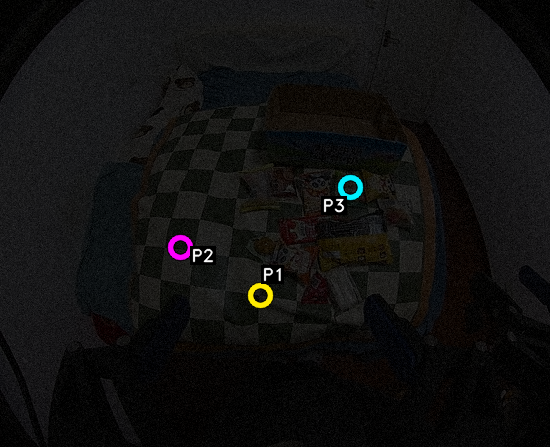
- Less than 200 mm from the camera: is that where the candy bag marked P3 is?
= no
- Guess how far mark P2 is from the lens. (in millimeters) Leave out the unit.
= 445
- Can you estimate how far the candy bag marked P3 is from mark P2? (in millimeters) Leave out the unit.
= 408
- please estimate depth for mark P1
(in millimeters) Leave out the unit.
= 422
